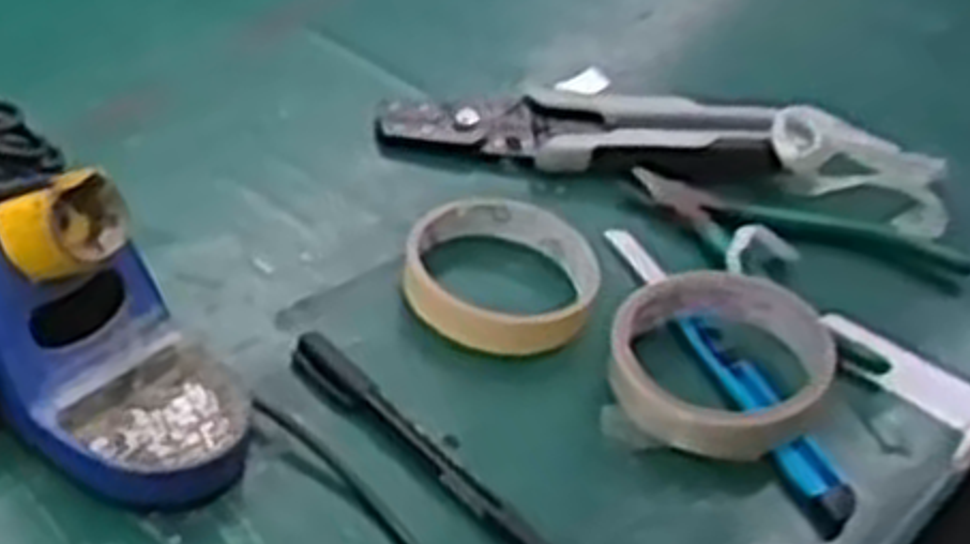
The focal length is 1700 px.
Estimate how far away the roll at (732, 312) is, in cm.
69.9
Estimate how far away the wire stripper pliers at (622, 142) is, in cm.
82.1
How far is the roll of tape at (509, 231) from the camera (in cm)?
73.9
